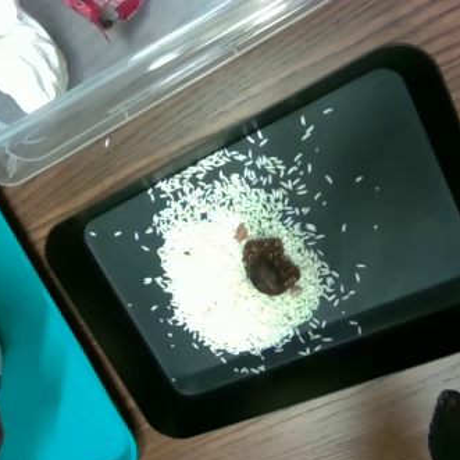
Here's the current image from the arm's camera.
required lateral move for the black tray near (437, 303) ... right
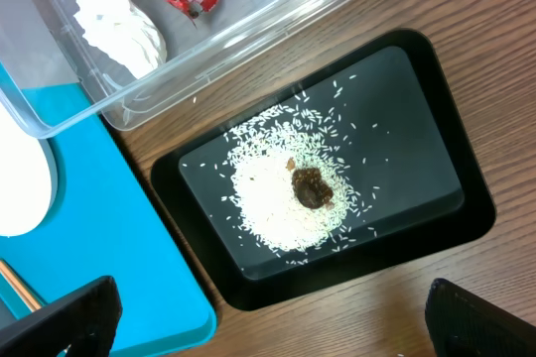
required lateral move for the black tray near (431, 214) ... right
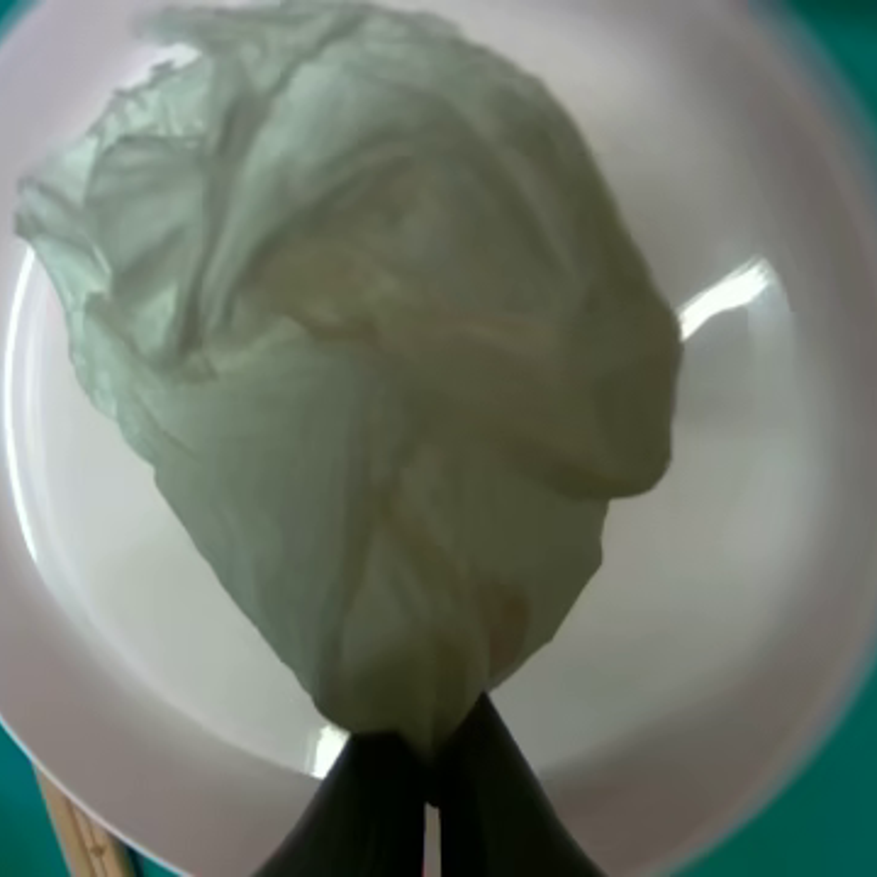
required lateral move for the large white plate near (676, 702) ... right
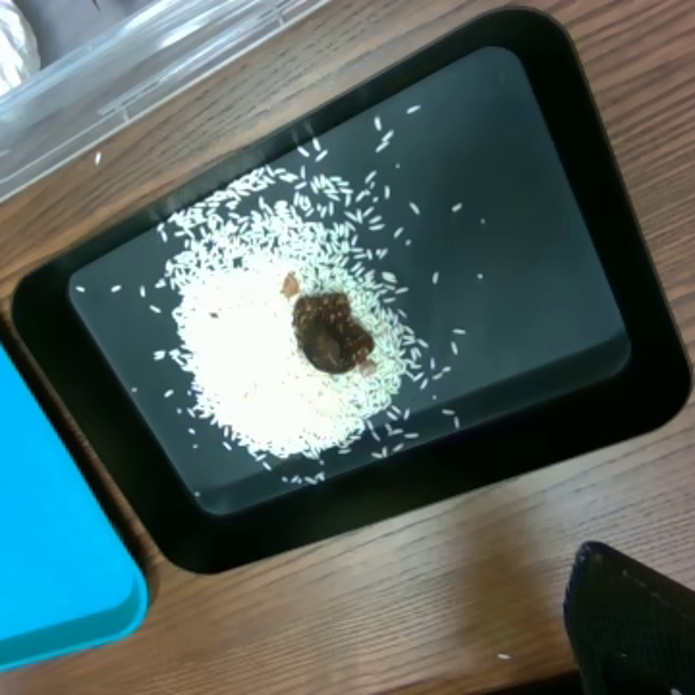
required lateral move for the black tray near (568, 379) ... right
